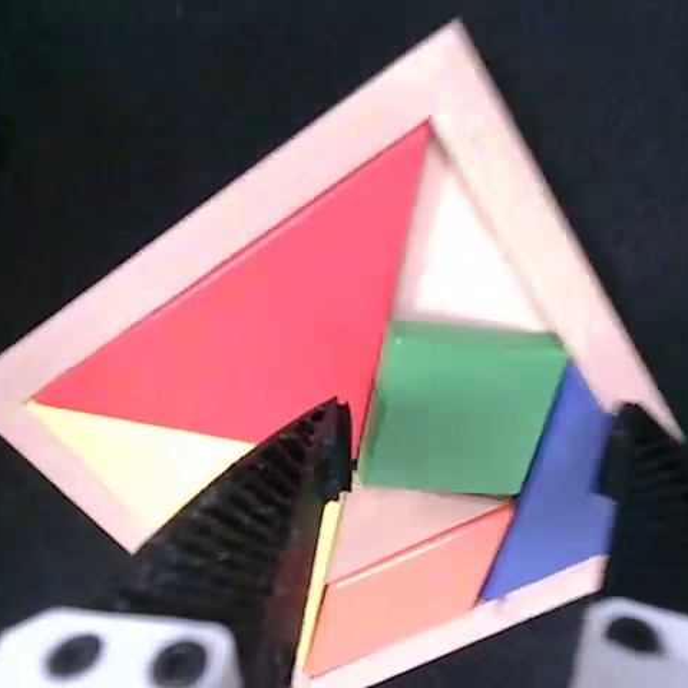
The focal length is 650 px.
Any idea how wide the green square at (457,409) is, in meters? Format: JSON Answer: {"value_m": 0.038}
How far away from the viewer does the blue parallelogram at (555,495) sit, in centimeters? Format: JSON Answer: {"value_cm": 15.1}
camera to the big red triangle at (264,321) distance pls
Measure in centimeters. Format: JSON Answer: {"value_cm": 13.3}
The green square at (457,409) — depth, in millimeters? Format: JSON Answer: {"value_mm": 137}
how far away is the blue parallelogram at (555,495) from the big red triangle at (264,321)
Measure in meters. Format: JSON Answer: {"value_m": 0.077}
